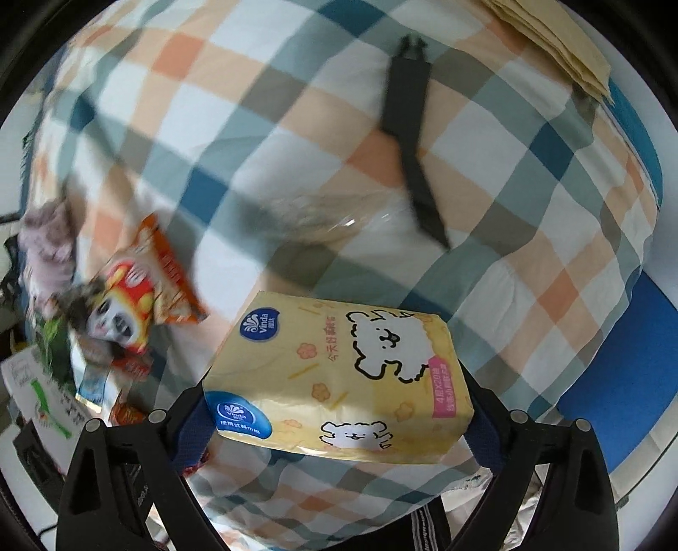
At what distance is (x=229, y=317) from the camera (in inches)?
5.57

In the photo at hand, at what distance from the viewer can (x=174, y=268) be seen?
0.430 ft

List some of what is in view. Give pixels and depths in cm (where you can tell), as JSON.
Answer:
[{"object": "clear wrapper", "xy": [339, 211]}, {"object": "yellow tissue pack", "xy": [339, 381], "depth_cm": 7.9}, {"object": "orange bag", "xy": [148, 288], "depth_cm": 11.8}, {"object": "black strap", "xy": [411, 126], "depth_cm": 10.4}, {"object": "checked cloth", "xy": [296, 106], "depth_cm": 10.6}]

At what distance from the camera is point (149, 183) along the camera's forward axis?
0.122 meters

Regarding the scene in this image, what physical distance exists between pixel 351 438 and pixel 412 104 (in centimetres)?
14.3

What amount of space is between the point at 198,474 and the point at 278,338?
228 mm

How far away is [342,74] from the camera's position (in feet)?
0.327

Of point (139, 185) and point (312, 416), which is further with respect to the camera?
point (139, 185)

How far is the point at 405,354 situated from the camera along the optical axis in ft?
0.297

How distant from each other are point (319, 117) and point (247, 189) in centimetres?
5.1

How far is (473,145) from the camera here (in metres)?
0.102

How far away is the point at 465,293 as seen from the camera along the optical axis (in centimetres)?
12.3

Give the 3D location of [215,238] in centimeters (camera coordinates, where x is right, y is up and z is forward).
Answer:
(-6.6, 2.7, 12.9)

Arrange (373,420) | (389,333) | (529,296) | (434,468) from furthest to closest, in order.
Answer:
(434,468), (529,296), (389,333), (373,420)

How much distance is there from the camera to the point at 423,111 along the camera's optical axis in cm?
9.9

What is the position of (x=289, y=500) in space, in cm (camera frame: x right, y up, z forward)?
(-4.5, -20.5, 18.7)

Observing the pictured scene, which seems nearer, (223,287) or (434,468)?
(223,287)

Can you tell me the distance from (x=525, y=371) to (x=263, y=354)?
16.0cm
